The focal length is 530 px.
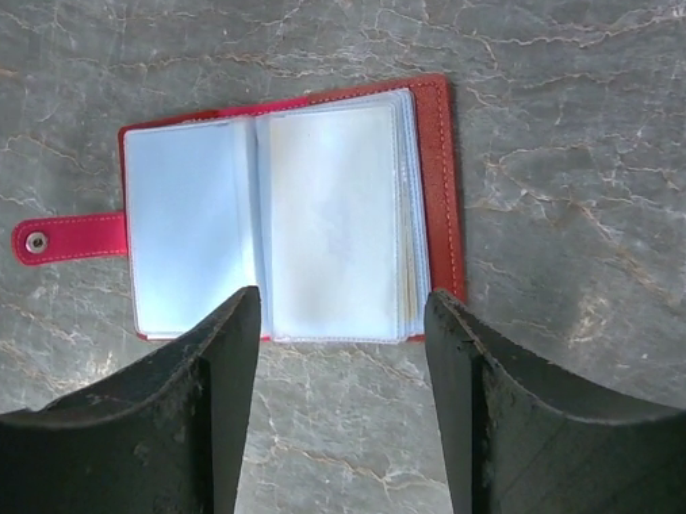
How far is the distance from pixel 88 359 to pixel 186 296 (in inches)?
3.19

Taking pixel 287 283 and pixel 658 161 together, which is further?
pixel 287 283

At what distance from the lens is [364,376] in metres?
0.228

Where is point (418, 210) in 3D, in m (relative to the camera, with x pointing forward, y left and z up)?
(0.205, -0.029, 0.018)

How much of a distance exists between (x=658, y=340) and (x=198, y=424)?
6.65 inches

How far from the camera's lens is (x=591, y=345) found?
196 mm

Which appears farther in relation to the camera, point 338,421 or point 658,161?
point 338,421

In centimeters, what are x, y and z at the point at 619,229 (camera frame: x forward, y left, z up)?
(18.9, -10.0, 1.0)

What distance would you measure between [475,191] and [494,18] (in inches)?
2.59

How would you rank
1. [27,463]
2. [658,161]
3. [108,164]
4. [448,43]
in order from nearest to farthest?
1. [27,463]
2. [658,161]
3. [448,43]
4. [108,164]

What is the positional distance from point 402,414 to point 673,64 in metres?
0.166

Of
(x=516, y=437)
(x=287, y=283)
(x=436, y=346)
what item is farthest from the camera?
(x=287, y=283)

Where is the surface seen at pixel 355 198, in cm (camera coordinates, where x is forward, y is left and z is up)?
(21.1, -0.5, 2.4)

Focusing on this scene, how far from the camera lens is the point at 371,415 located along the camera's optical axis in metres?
0.228

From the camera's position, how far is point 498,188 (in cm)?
20.2

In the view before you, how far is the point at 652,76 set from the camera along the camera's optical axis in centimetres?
18.1

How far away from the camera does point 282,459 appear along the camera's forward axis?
9.66 inches

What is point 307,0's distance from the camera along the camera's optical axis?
221 mm

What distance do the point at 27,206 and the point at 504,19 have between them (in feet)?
0.843

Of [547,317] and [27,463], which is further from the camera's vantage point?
[547,317]

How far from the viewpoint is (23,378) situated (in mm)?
298

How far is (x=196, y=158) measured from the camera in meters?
0.235

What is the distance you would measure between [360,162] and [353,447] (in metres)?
0.122
